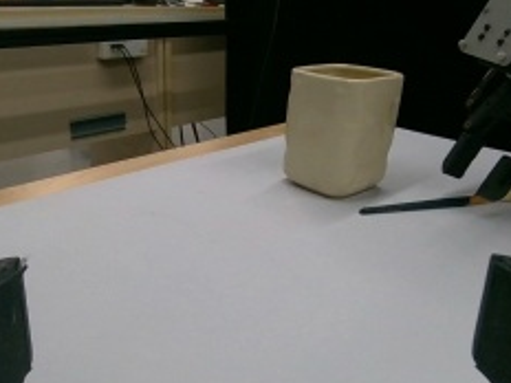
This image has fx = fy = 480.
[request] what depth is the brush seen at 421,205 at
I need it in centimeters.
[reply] ~42.8 cm.
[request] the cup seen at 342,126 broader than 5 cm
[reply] Yes.
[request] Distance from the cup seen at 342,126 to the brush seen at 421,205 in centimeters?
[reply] ~10.4 cm.
